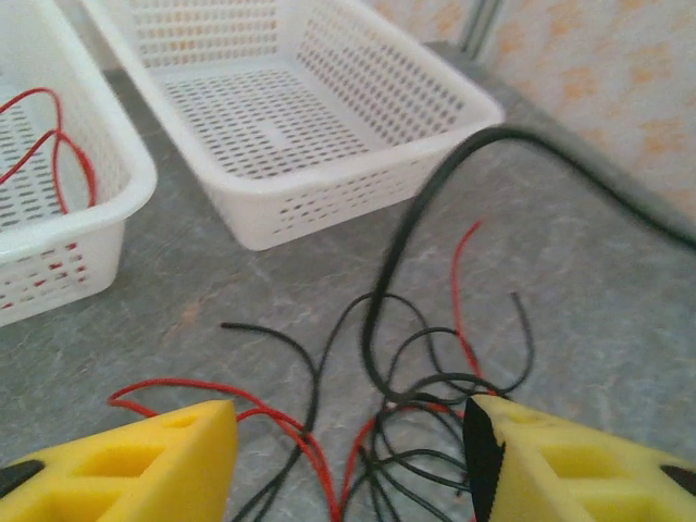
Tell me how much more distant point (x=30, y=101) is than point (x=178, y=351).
about 11.9 centimeters
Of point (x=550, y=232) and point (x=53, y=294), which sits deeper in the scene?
point (x=550, y=232)
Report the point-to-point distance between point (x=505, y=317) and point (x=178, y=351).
about 25.4 centimeters
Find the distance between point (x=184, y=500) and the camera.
about 6.9 centimeters
